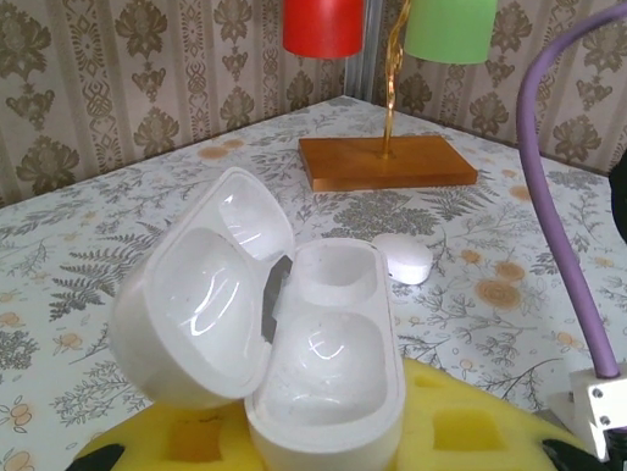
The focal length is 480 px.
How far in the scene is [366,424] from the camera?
0.06 metres

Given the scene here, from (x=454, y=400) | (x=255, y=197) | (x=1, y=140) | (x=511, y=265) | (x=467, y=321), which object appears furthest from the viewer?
(x=1, y=140)

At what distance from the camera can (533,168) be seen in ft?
0.57

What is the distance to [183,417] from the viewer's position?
2.78 inches

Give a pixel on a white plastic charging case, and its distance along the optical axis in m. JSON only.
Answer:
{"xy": [326, 372], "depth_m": 0.067}

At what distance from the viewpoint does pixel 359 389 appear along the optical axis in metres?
0.07

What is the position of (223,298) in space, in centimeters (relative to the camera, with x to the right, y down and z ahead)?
(-1.3, 0.9, 6.8)

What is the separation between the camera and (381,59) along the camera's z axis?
866 millimetres

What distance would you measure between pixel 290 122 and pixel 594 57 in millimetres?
448

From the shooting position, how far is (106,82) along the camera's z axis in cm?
55.3

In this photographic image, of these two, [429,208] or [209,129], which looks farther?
[209,129]

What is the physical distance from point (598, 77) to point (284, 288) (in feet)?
2.39

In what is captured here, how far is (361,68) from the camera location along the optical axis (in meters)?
0.88

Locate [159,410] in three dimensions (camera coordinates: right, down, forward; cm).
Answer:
(-2.3, 2.6, 7.3)

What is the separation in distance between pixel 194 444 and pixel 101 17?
1.867 feet

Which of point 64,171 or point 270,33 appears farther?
point 270,33

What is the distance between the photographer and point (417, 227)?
511 millimetres

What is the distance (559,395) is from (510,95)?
644 millimetres
